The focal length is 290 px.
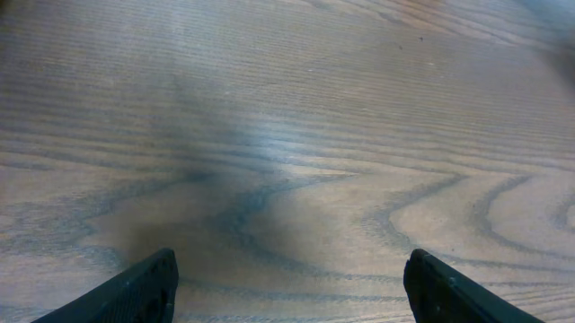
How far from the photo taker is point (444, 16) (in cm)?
35.3

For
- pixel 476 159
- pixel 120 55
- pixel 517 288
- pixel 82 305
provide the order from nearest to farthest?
pixel 82 305, pixel 120 55, pixel 517 288, pixel 476 159

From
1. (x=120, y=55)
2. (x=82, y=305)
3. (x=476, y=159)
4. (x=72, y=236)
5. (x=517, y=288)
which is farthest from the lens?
(x=476, y=159)

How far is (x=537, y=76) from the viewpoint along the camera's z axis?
361 millimetres

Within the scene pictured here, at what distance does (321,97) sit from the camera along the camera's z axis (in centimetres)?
24.8

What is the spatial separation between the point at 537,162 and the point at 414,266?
11.90 inches

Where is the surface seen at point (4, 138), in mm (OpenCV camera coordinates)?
(-166, -14, 167)

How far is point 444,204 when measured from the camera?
24.2 cm

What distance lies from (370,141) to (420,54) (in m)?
0.14

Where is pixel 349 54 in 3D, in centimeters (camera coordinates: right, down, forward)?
(5.7, -10.3, 27.8)

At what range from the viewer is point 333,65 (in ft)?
0.87

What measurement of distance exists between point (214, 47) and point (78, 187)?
141 mm

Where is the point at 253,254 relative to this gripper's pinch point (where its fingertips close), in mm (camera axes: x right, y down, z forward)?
(-22, 24, 88)

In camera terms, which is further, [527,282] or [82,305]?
[527,282]

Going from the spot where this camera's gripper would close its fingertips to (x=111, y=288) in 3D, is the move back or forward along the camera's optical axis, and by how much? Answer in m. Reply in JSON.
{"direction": "back", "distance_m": 0.027}

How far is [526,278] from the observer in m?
0.24

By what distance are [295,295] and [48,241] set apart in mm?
142

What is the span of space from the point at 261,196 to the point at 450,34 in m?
0.31

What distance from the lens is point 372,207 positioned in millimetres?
221

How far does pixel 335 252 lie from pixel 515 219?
181 millimetres

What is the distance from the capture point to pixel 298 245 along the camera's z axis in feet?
0.64

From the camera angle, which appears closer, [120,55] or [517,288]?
[120,55]

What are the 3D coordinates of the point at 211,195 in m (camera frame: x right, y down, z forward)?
(-0.051, 0.021, 0.190)

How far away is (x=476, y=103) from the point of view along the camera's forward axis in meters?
0.30

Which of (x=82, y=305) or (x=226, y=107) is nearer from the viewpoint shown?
(x=82, y=305)

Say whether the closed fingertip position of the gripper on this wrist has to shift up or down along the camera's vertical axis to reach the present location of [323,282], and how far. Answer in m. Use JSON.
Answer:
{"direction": "down", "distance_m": 0.044}

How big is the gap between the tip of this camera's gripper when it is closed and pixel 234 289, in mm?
94
